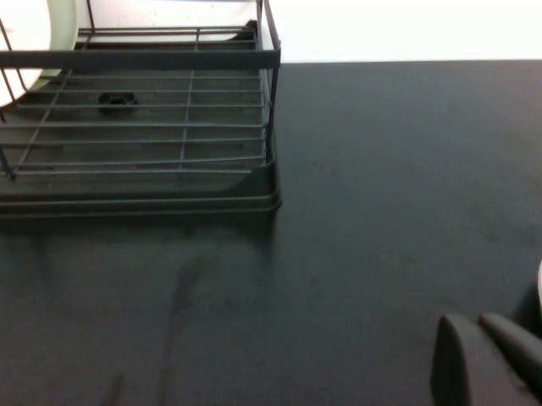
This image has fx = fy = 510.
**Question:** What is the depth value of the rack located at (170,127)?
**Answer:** 50.2 cm

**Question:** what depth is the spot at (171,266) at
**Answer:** 37.1 cm

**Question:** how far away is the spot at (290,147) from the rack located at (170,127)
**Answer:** 11.9 cm

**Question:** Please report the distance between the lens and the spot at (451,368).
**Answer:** 10.3 cm

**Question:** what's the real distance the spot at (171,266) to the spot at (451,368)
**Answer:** 28.8 cm

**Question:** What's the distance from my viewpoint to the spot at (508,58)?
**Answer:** 68.5 cm

